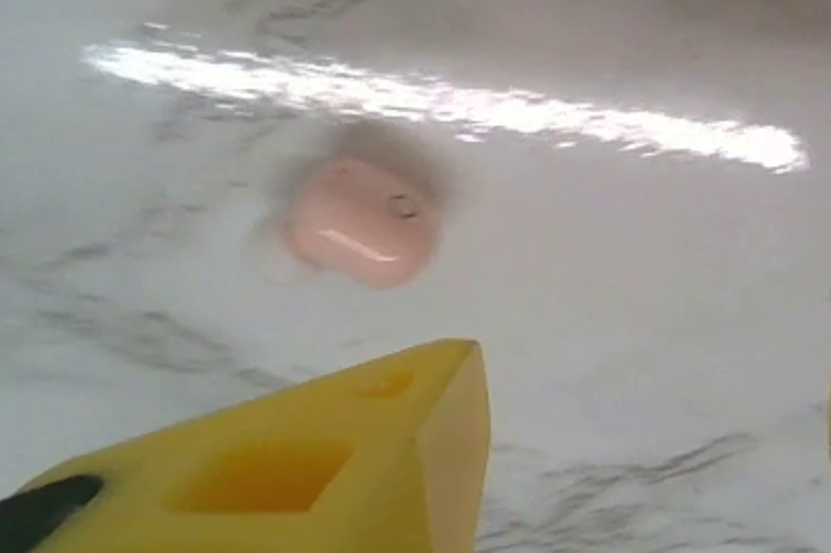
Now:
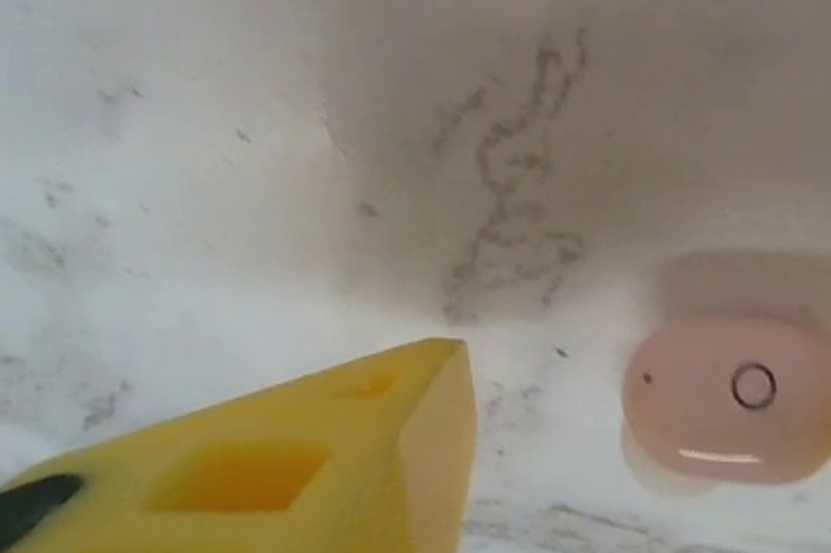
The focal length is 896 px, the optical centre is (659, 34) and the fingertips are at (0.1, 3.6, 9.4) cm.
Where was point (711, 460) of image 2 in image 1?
[342, 245]
